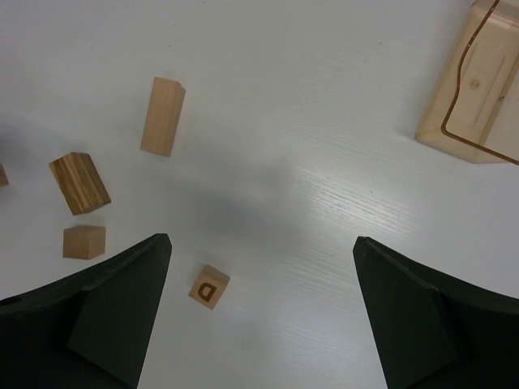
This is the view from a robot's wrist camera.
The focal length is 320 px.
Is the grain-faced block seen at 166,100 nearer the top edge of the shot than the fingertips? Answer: Yes.
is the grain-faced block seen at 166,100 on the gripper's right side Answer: no
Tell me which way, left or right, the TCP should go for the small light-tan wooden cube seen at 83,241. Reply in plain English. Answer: From the hand's current position, the small light-tan wooden cube seen at 83,241 is to the left.
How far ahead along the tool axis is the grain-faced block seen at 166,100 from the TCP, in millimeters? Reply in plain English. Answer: Along the gripper's pointing direction, the grain-faced block seen at 166,100 lies ahead of the fingertips by 200 mm.
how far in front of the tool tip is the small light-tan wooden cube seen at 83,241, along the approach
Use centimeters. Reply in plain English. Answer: Looking down the gripper's axis, the fingertips are behind the small light-tan wooden cube seen at 83,241 by 10.3 cm.
